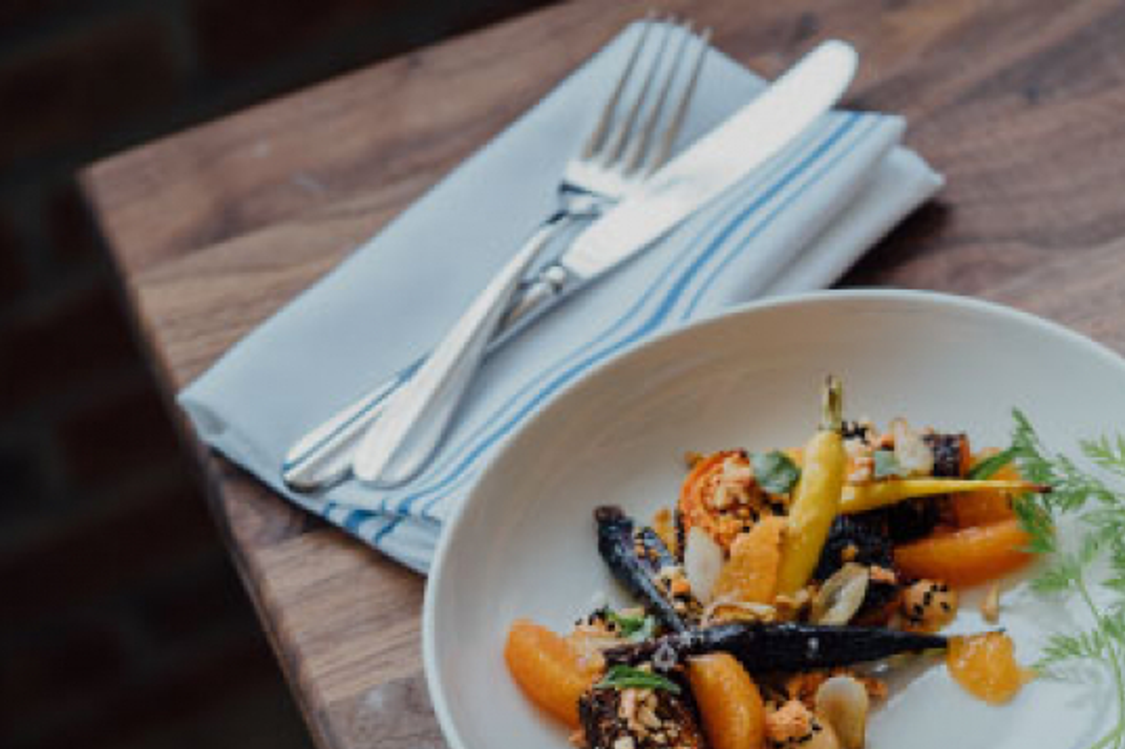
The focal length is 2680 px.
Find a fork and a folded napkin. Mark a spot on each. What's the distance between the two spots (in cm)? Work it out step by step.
Fork: pixel (576, 202), depth ≈ 80.5 cm
Folded napkin: pixel (565, 340), depth ≈ 78.0 cm
Gap across the image ≈ 4.3 cm
Depth gap = 80.5 - 78.0 = 2.5 cm
Total distance = √(gap across the image² + depth gap²) = √(4.3² + 2.5²) = 5.0 cm
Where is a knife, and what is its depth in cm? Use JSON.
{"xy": [597, 250], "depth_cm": 78.5}
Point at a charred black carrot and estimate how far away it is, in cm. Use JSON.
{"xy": [779, 645], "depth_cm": 65.5}
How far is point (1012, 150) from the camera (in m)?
0.824
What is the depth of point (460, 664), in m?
0.667
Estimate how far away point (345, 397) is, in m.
0.779
